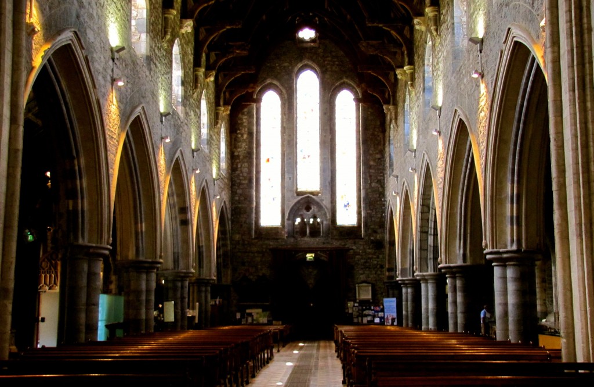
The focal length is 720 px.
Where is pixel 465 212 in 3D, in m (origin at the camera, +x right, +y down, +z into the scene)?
(4.27, 0.48, 18.31)

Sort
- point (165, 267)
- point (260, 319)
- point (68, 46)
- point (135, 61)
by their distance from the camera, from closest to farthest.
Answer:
point (68, 46) → point (135, 61) → point (165, 267) → point (260, 319)

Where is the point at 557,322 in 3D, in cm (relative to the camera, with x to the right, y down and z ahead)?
(783, 388, 2172)

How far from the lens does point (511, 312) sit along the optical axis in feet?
46.5

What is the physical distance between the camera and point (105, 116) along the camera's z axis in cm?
1473

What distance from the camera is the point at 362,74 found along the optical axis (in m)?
31.8

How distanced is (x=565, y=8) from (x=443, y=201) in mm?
10221

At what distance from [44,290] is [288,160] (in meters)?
13.8

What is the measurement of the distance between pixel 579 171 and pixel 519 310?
19.9 feet

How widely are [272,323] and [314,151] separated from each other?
25.9ft

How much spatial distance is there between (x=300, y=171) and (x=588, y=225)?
2423 centimetres

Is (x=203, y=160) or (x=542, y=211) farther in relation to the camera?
(x=203, y=160)

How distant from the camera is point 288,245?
31875mm

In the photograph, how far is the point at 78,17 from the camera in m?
13.0

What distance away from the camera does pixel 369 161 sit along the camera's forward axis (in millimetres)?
32250

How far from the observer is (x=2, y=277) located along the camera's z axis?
29.3 feet

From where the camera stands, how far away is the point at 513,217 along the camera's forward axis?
14.3m

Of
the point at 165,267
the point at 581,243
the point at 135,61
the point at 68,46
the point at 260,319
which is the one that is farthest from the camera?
the point at 260,319

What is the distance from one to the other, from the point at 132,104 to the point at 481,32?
7.95 metres

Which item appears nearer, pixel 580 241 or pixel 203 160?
pixel 580 241

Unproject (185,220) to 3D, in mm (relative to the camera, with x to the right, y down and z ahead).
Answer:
(-3616, 878, 23547)

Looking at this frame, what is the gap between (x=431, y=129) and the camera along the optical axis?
20875mm

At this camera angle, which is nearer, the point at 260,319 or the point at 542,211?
the point at 542,211
